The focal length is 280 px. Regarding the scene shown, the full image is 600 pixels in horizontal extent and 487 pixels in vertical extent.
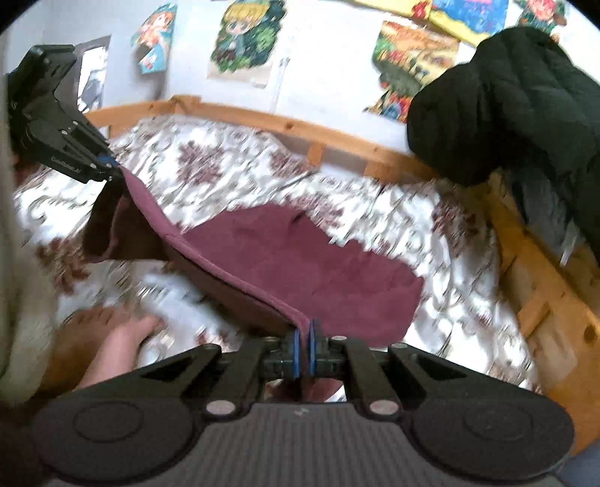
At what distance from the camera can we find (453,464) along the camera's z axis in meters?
0.034

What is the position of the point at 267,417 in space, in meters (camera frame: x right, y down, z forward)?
(-0.008, 0.034, 0.053)

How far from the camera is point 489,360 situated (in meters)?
0.282

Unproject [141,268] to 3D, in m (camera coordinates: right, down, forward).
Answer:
(-0.264, 0.014, 0.399)

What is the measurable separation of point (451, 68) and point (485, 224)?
1.318 ft

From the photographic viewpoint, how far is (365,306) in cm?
43.0

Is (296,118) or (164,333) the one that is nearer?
(164,333)

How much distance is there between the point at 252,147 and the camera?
0.807 metres

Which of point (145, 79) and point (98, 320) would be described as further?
point (145, 79)

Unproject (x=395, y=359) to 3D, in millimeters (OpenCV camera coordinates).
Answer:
(29, 32, 81)

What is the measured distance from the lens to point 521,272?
1.499ft

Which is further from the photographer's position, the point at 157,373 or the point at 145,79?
the point at 145,79

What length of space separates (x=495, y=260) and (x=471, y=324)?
266 millimetres

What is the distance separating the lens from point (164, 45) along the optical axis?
0.732 meters

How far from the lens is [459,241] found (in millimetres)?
576

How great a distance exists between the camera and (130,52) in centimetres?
80.7

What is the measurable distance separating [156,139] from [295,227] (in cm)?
47.1

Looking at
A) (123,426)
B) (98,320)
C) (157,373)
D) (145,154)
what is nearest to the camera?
(123,426)

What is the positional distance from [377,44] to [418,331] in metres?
0.843

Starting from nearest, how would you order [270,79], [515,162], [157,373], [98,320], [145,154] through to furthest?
[157,373] → [98,320] → [515,162] → [145,154] → [270,79]

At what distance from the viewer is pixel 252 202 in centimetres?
66.6

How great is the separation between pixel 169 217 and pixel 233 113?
509 mm

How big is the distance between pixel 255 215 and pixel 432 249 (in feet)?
1.298
